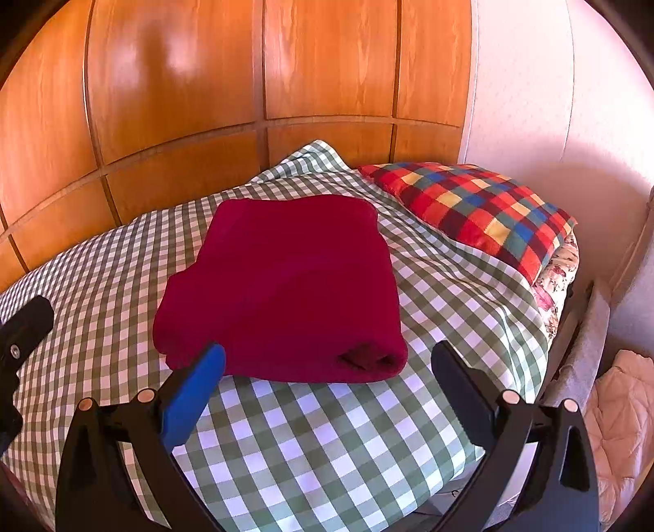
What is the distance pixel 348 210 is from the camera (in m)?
0.299

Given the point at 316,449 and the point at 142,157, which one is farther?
the point at 142,157

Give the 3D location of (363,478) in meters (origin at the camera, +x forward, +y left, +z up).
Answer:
(0.131, -0.028, -0.139)

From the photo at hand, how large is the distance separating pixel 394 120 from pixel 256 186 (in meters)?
0.452

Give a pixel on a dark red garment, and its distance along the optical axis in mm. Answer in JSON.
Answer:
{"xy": [282, 287], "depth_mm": 194}

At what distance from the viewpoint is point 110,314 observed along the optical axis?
231mm

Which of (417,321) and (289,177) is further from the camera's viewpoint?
(289,177)

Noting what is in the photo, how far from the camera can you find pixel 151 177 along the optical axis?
1.416 feet

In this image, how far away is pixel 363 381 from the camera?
17.3cm

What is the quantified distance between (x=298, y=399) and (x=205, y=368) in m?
0.109

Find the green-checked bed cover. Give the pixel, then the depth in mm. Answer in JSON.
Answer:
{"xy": [327, 442], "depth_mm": 151}

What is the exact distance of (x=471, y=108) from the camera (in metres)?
0.681

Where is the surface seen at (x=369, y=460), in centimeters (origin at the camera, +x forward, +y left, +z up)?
(14.0, -3.2, -12.9)

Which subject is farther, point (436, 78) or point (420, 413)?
point (436, 78)

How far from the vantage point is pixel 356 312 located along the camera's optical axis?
6.81 inches

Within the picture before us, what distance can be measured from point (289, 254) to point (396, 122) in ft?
2.097

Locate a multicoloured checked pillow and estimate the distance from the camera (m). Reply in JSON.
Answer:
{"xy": [478, 208], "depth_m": 0.337}

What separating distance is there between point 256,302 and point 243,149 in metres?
0.463

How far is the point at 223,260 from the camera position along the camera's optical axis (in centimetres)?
20.7

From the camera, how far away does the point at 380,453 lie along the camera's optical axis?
0.144 m
